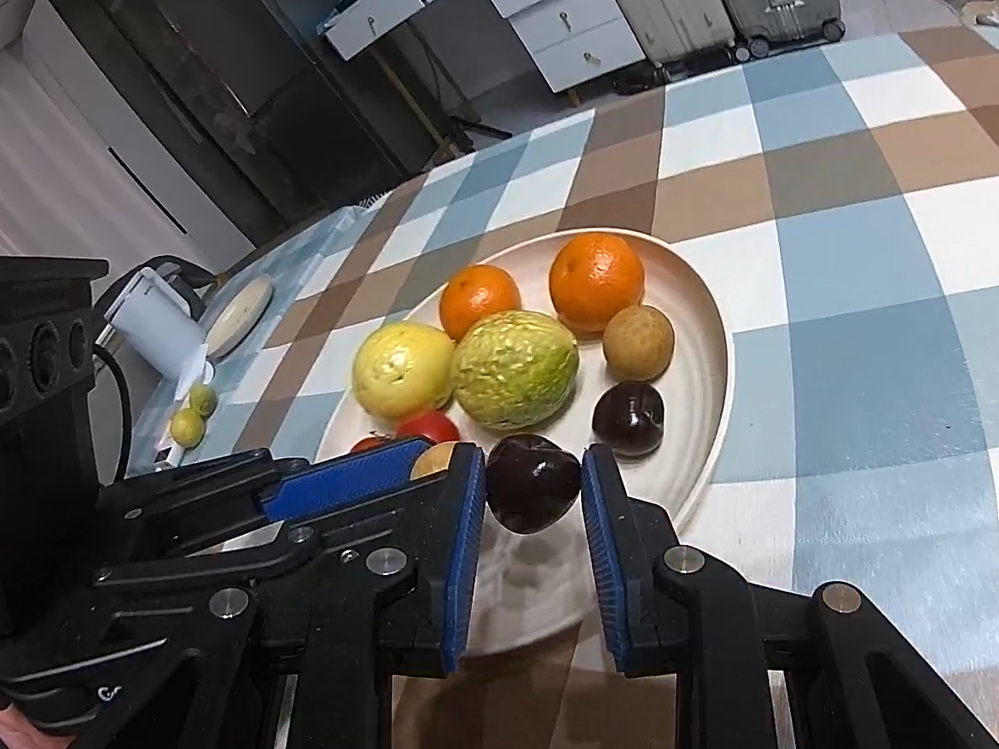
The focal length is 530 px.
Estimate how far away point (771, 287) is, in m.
0.199
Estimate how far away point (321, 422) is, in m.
0.316
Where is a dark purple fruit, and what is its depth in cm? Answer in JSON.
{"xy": [531, 477], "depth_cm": 12.2}
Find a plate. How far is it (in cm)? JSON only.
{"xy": [537, 589], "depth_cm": 16.2}
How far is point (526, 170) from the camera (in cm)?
40.5
